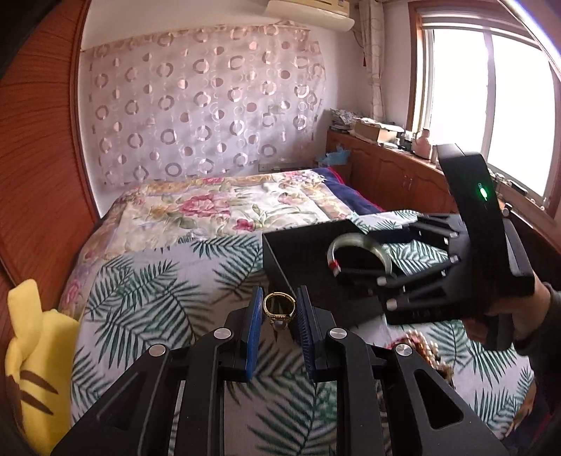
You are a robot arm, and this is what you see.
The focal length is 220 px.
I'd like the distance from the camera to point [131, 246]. around 68.7 cm
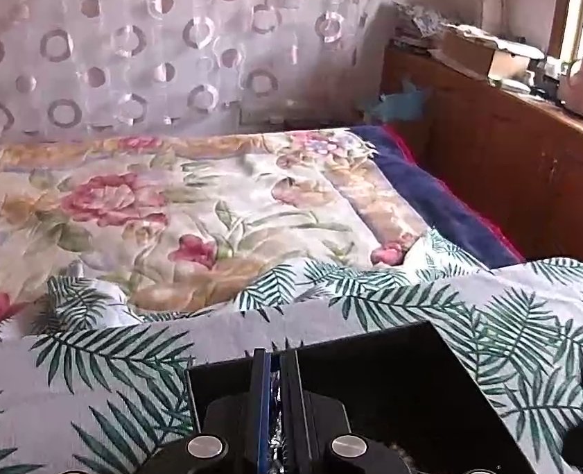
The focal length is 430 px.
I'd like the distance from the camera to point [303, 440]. around 8.3 cm
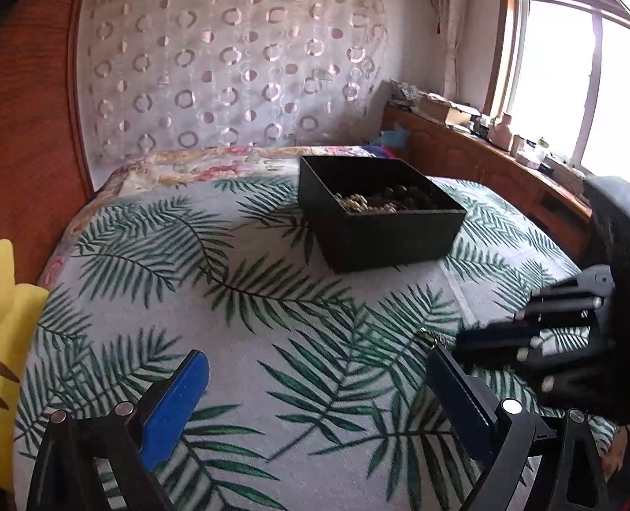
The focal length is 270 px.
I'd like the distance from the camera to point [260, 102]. around 175.6 cm
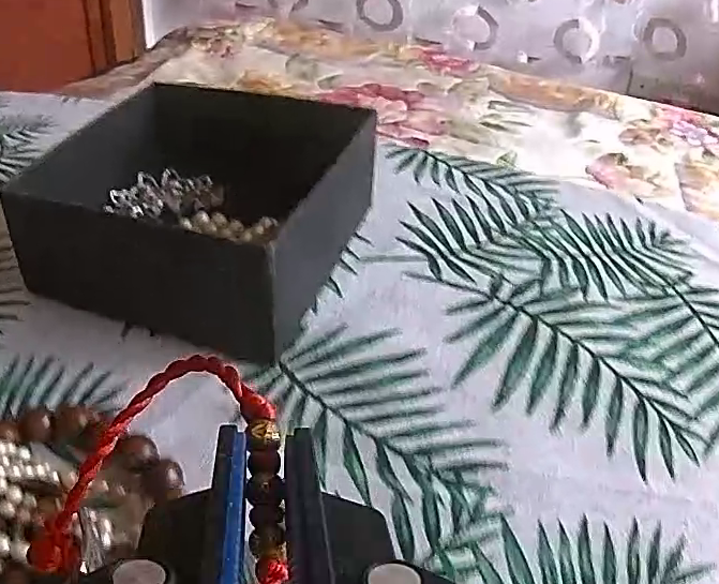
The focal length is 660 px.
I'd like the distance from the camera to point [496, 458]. around 22.0 cm
